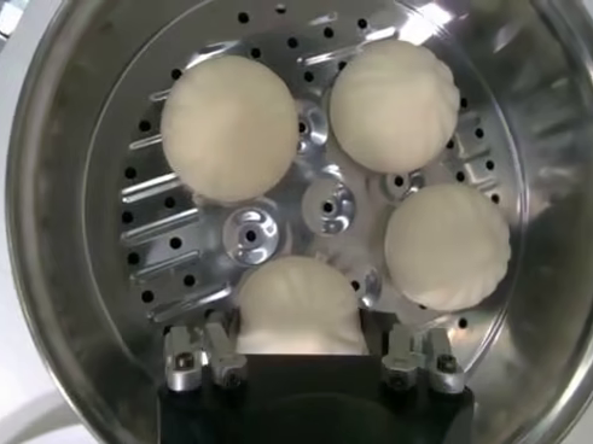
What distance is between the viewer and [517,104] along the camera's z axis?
0.846ft

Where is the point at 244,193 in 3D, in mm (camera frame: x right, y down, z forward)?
(-29, -15, 216)

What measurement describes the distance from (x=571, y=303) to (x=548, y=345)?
1.08 inches

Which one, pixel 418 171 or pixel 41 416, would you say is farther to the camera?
pixel 41 416

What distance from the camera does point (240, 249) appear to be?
231mm

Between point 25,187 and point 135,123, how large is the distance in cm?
8.5

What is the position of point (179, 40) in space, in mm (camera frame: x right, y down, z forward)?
(-68, -105, 225)

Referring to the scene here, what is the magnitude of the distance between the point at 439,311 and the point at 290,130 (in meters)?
0.152

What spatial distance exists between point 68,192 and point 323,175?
139 millimetres

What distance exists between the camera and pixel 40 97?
150 mm

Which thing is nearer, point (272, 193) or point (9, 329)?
point (272, 193)

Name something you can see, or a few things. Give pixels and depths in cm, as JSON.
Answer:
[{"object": "perforated floor", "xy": [228, 129], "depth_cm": 20.3}]

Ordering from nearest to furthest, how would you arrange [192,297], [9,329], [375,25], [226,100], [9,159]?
[9,159] → [226,100] → [192,297] → [375,25] → [9,329]

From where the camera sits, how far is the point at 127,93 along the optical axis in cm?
21.6

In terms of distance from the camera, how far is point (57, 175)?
0.558ft

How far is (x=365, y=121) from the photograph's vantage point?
224 mm

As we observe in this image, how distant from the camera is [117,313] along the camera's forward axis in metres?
0.209

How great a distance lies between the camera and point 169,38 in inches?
8.73
